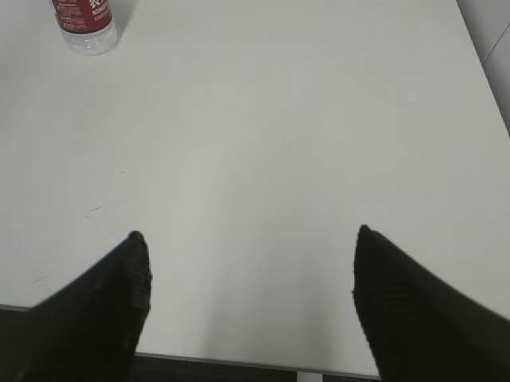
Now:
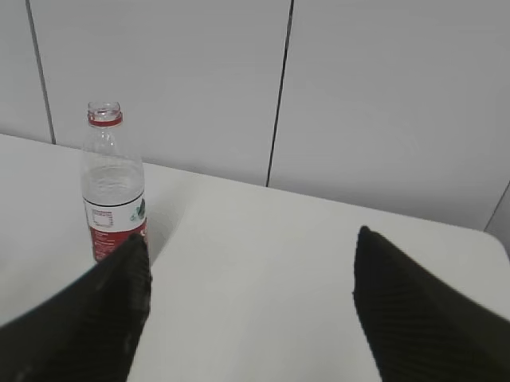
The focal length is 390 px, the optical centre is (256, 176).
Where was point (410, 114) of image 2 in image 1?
out of view
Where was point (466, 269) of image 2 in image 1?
[421, 24]
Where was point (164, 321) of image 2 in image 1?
[142, 82]
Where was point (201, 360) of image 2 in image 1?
[182, 108]
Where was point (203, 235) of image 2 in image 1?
[166, 11]
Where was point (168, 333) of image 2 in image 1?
[148, 91]
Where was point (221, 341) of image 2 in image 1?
[198, 94]
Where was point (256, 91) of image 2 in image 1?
out of view
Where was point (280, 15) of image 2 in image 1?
out of view
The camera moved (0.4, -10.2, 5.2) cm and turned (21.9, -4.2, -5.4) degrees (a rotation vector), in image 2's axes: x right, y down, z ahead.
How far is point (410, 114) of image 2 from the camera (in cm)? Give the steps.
Same point in image 1: out of view, so can't triangulate
Depth by eye ≈ 56.9 cm
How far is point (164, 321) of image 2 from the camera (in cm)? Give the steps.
Same point in image 1: (142, 82)
Lens distortion: small
Without the rotation = (142, 82) rotated by (-21.9, 4.2, 5.4) degrees = (177, 225)
Parallax in y = 225 − 321 = -96 px
Pixels from centre = 225 − 176 = 49 px
Depth = (focal length × move down − pixels from centre × move ahead) ÷ parallax = (390 × (-10.2) − 49 × 5.2) ÷ (-96) = (-3978 − 254.8) ÷ (-96) = -4232.8 ÷ (-96) = 44.1 cm
